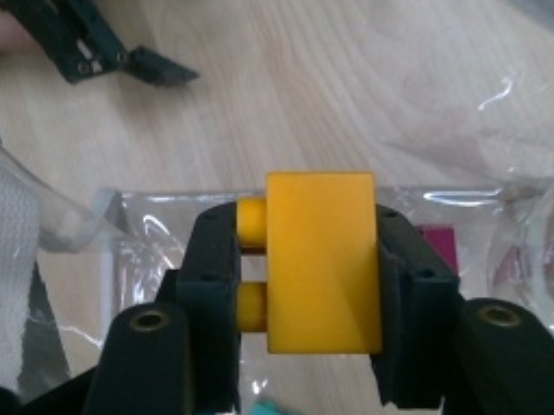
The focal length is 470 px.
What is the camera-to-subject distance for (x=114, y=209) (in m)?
0.28

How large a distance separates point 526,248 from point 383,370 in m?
0.22

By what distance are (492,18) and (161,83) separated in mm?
205

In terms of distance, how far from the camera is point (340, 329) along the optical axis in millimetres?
88

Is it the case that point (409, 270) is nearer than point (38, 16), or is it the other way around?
point (409, 270)

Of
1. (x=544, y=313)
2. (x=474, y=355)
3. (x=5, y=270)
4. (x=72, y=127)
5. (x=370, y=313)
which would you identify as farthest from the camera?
(x=72, y=127)

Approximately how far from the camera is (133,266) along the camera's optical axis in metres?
0.28

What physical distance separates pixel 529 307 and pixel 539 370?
0.769 feet

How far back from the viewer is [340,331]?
0.09 metres

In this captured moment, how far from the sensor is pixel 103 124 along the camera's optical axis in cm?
29.1

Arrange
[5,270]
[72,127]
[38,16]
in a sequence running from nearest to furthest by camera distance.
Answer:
[5,270], [38,16], [72,127]

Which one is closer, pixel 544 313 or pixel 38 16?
pixel 38 16

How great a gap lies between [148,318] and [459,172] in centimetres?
24.5

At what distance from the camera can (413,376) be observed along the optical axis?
79 millimetres

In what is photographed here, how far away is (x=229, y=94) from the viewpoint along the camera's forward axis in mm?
292

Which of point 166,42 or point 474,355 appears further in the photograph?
point 166,42

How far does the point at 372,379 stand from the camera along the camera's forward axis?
0.26 m

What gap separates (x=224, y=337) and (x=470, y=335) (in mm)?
37

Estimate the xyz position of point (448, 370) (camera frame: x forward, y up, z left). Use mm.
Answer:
(77, -26, -28)

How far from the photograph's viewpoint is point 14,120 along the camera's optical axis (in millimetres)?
294

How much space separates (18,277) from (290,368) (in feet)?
0.53

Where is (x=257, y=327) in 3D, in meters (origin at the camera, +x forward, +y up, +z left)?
(0.090, -0.023, 0.004)

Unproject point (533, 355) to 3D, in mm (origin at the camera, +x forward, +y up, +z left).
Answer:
(63, -19, -34)
